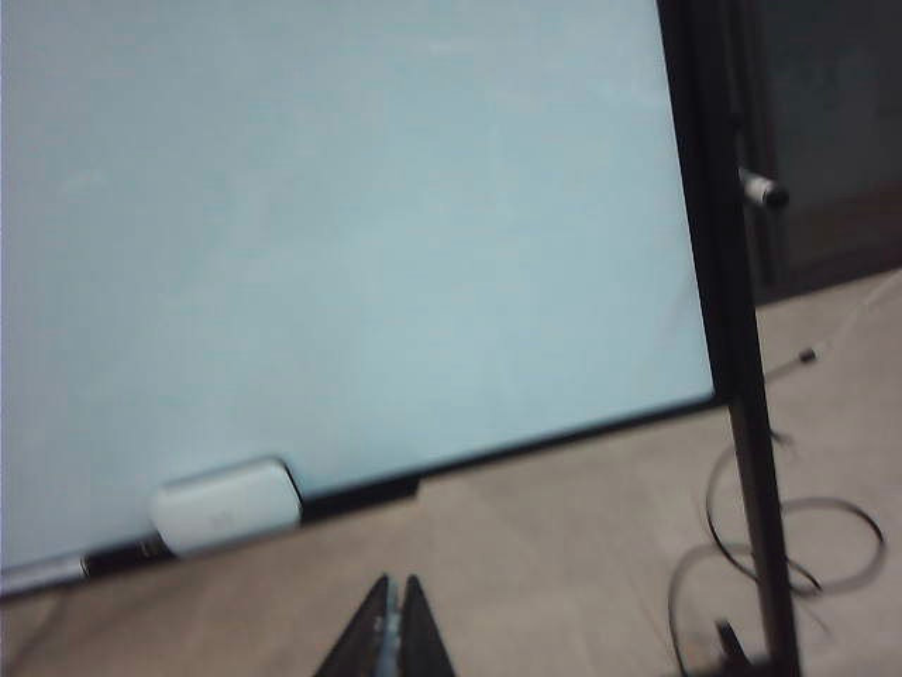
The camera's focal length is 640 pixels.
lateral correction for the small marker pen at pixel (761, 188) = right
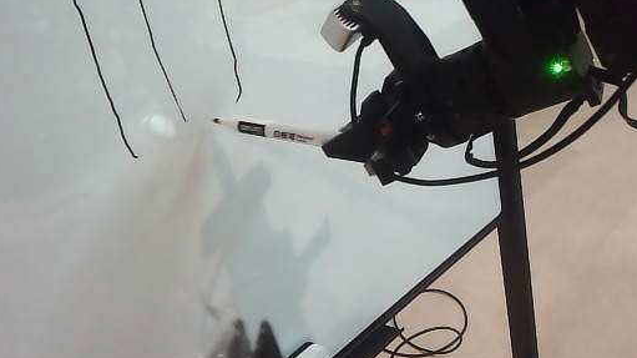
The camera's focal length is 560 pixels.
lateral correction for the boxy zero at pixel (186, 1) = left
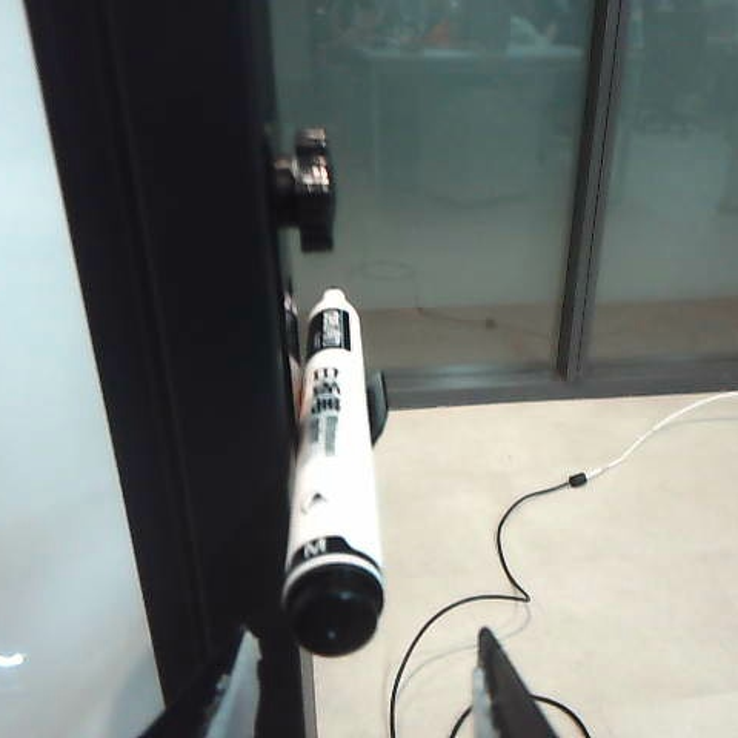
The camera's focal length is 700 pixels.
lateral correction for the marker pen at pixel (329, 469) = left
